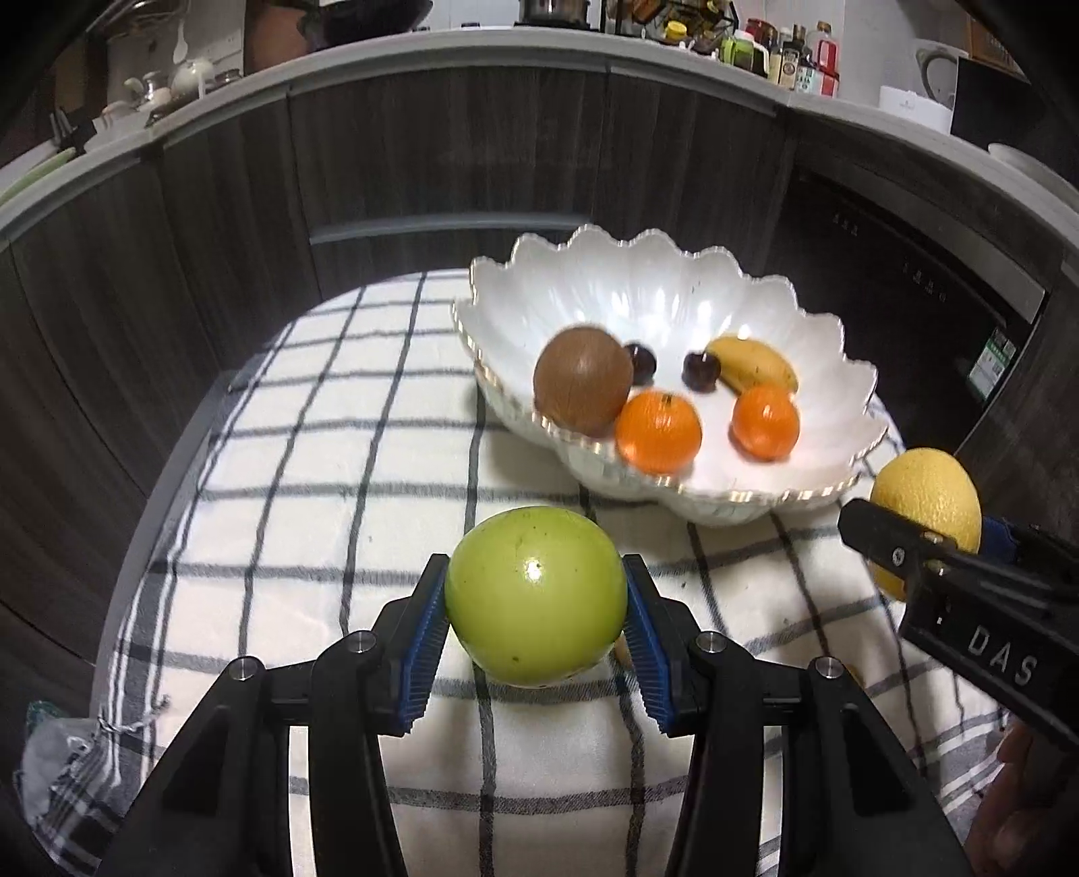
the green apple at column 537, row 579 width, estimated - 1.7 inches
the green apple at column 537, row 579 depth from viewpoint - 3.5 inches
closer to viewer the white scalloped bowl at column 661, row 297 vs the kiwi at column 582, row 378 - The kiwi
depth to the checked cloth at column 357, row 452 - 9.3 inches
